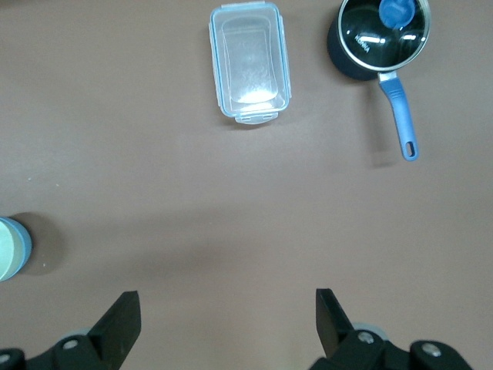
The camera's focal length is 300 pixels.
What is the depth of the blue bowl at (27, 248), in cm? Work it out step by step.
Real span ≈ 10.5 cm
Edge pixels: (16, 221), (16, 274)
Apparent span = 274 - 221 = 53 px
Distance = focal length × real span / apparent span = 300 × 10.5 / 53 = 59.4 cm
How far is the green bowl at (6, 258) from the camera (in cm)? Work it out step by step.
Real span ≈ 10.5 cm
Edge pixels: (16, 221), (16, 274)
Apparent span = 274 - 221 = 53 px
Distance = focal length × real span / apparent span = 300 × 10.5 / 53 = 59.4 cm
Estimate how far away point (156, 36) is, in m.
0.612
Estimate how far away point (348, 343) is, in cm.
10.2
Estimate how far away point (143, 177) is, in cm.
63.4
